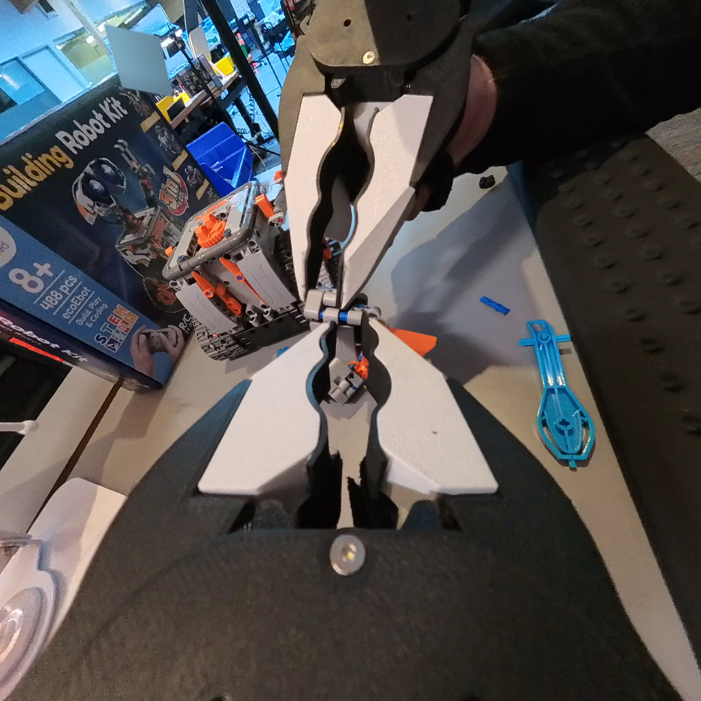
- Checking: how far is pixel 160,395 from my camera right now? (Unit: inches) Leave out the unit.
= 13.8
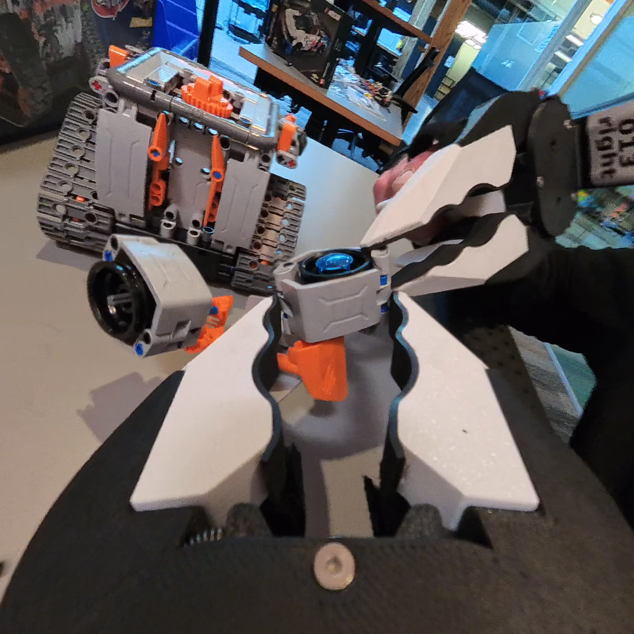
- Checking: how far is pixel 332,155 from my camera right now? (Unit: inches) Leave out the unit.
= 24.1
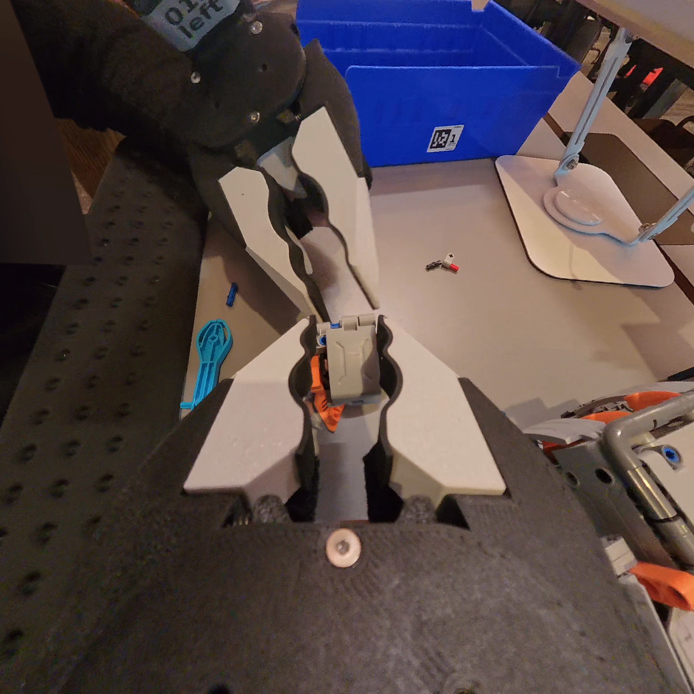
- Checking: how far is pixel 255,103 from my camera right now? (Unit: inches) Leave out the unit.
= 5.9
